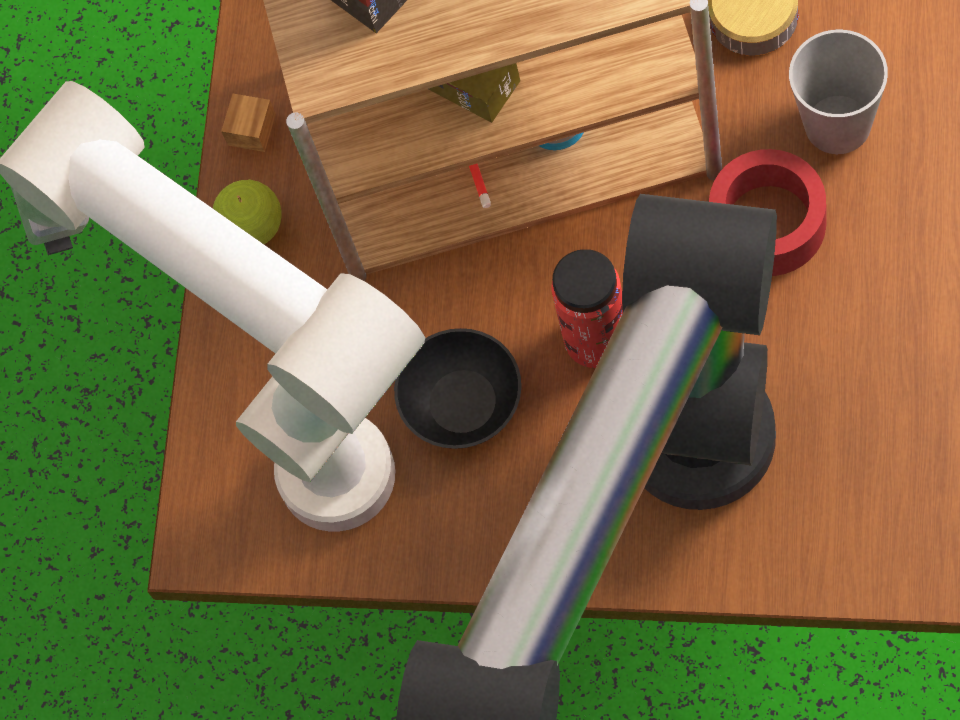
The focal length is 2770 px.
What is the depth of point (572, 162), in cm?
260.8
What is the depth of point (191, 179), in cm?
336.4
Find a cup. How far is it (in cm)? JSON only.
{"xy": [838, 88], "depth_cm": 259.8}
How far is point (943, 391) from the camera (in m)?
2.50
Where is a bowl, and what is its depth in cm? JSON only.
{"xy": [458, 389], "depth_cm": 254.6}
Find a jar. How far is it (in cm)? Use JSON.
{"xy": [586, 303], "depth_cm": 240.8}
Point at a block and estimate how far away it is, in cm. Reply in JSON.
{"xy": [248, 122], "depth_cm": 264.1}
